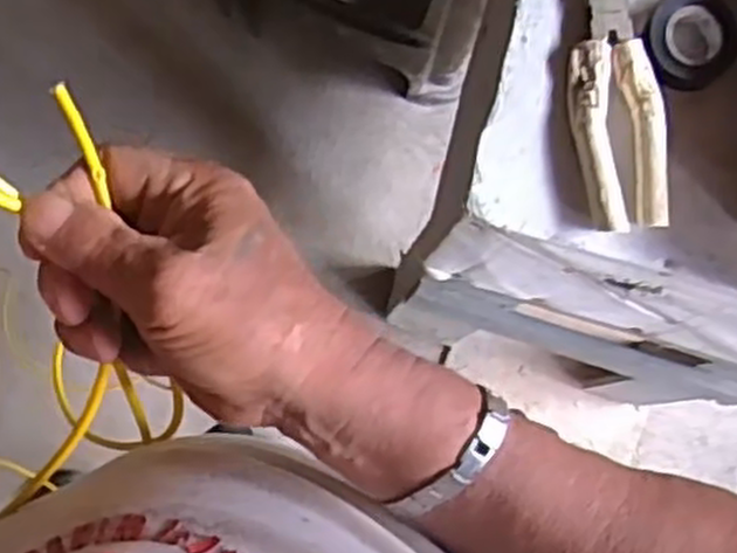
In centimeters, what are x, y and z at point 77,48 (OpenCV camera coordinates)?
(-43.1, -33.6, 139.6)

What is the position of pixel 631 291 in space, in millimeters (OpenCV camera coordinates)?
(200, 12, 712)

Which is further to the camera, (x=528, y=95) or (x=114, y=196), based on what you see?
(x=528, y=95)

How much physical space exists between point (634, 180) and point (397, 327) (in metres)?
0.708

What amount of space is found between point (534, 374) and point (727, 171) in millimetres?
682

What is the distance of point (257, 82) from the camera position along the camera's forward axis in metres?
1.411

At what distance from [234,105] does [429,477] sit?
1.194m

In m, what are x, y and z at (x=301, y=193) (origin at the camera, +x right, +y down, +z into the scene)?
(-0.098, -0.119, 1.354)

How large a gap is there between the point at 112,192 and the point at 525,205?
379mm

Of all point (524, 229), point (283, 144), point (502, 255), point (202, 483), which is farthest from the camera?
point (283, 144)

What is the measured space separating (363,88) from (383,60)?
0.085m

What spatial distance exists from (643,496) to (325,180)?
1062mm

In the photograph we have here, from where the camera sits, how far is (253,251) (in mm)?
294

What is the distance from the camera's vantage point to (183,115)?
1.446m

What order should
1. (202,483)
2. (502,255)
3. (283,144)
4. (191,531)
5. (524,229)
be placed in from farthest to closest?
(283,144)
(502,255)
(524,229)
(202,483)
(191,531)

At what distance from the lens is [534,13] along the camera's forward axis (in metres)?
0.671

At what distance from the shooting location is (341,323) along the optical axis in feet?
0.988

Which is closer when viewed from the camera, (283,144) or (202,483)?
(202,483)

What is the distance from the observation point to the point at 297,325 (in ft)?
0.955

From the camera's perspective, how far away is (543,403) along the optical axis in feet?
4.492

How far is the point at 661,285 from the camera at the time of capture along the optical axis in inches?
26.93

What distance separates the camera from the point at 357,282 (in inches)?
54.13

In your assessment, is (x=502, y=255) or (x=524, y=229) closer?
(x=524, y=229)
